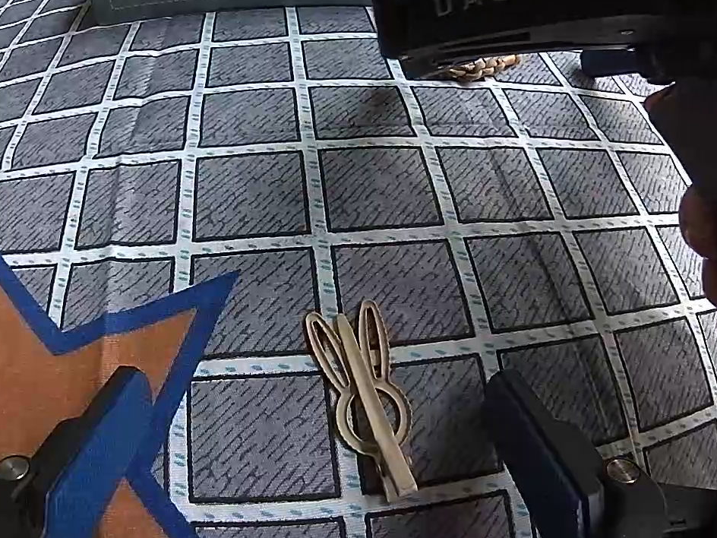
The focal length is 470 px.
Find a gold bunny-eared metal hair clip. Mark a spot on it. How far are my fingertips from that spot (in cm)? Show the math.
Where the fingertips would meet: at (315, 367), depth ≈ 13.1 cm
Gold bunny-eared metal hair clip: at (355, 364), depth ≈ 12.2 cm
Ahead = object depth - fingertip depth = 12.2 - 13.1 = -0.9 cm
Right of the fingertips ≈ 1.1 cm
Down from the fingertips ≈ -0.3 cm
Straight-line distance = √(ahead² + right² + down²) = √((-0.9)² + 1.1² + (-0.3)²) = 1.5 cm
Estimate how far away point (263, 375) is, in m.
0.123
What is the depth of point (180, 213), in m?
0.153
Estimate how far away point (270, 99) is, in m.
0.184
